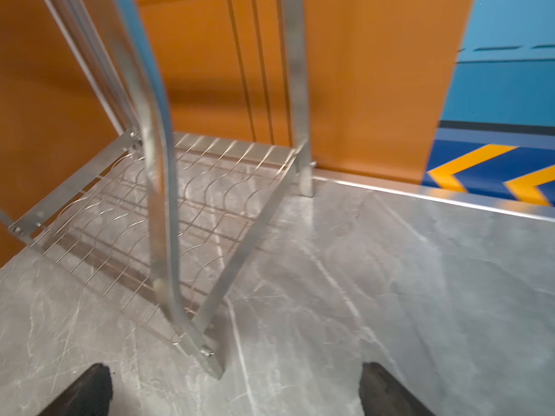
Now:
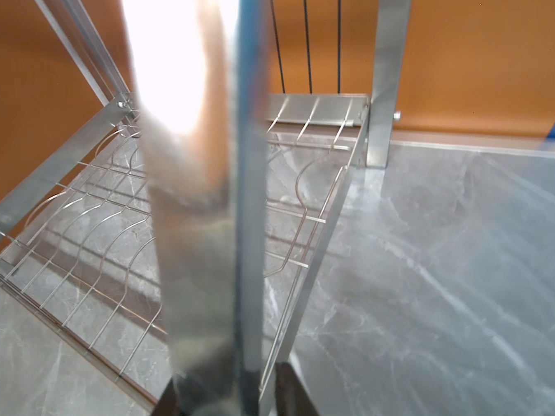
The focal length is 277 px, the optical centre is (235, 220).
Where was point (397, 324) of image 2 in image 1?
[296, 293]
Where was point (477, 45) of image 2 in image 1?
[369, 121]
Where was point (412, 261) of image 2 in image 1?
[314, 256]
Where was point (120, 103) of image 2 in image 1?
[132, 133]
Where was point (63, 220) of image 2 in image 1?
[82, 218]
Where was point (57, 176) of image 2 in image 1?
[80, 185]
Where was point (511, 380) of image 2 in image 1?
[349, 322]
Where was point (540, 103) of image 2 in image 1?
[412, 161]
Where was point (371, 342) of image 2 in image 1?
[279, 303]
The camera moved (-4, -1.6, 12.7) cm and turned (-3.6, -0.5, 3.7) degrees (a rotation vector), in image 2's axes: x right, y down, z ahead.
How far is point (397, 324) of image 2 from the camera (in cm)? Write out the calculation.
Same point in image 1: (296, 293)
Lens distortion: small, but non-square pixels can throw off triangulation
Depth ≈ 20.2 cm
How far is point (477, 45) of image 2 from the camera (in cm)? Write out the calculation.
Same point in image 1: (369, 121)
Lens distortion: small, but non-square pixels can throw off triangulation
Depth ≈ 25.7 cm
